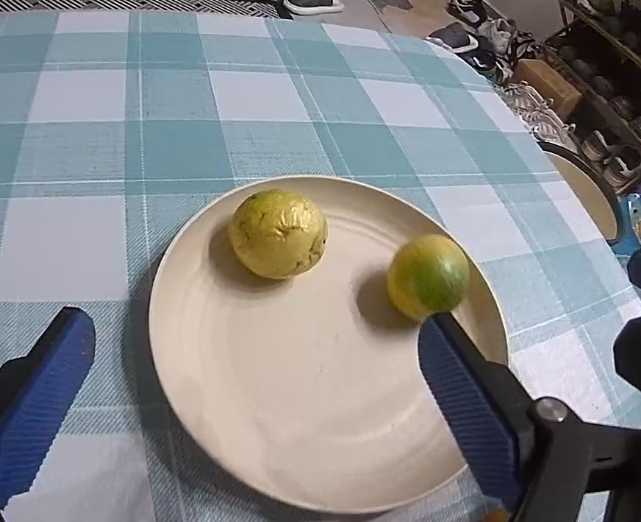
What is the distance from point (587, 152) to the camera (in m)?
1.45

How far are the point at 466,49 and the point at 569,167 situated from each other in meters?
0.97

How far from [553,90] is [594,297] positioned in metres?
1.34

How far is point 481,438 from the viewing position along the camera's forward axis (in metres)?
0.09

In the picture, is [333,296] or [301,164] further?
[301,164]

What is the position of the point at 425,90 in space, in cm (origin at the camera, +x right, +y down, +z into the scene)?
(11.9, -18.0, 45.7)

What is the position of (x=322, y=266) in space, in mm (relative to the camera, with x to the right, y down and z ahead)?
(1, 4, 273)

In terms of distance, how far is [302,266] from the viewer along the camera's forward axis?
0.24 metres

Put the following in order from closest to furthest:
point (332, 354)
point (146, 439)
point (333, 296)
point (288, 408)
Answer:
point (146, 439)
point (288, 408)
point (332, 354)
point (333, 296)

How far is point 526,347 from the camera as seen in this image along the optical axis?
288mm

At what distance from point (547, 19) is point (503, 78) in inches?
26.68

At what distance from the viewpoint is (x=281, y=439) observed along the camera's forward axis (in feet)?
0.68

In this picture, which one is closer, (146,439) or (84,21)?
(146,439)

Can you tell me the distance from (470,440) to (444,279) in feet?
0.51

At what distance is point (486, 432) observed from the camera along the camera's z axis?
0.08 meters

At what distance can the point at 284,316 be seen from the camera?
24.7cm

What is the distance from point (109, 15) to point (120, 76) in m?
0.12

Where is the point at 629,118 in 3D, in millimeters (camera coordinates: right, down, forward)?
(1129, -441, 1282)

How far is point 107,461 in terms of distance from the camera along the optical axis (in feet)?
0.58

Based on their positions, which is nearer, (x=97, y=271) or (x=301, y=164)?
(x=97, y=271)

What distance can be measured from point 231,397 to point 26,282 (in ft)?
0.42

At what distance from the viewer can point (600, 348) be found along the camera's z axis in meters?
0.31

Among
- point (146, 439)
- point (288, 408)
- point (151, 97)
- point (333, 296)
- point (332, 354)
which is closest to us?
point (146, 439)
